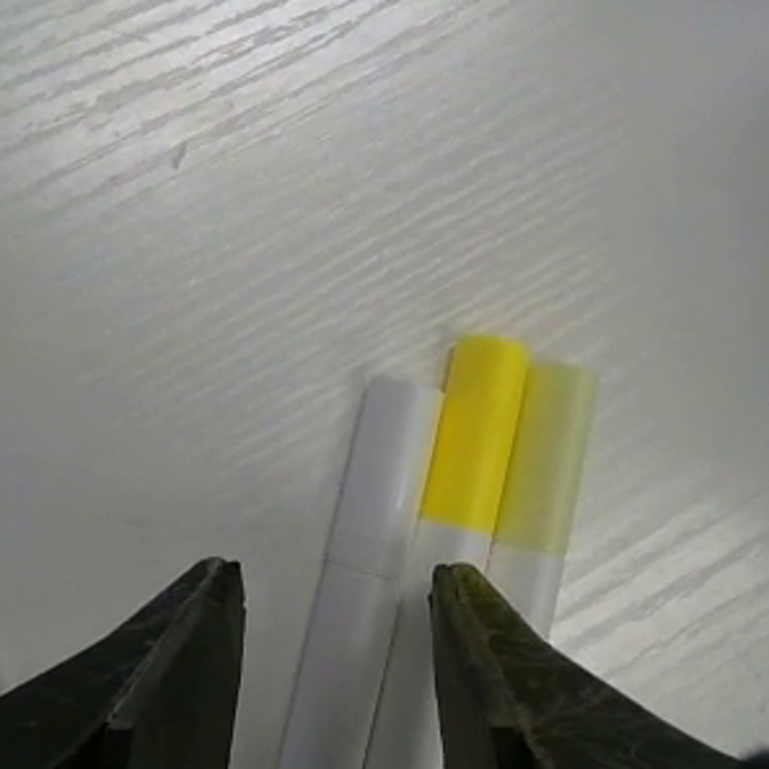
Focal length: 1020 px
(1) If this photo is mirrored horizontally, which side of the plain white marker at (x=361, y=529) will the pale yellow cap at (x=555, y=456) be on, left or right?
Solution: left
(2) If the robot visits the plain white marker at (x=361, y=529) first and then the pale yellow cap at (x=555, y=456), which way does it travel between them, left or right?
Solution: right
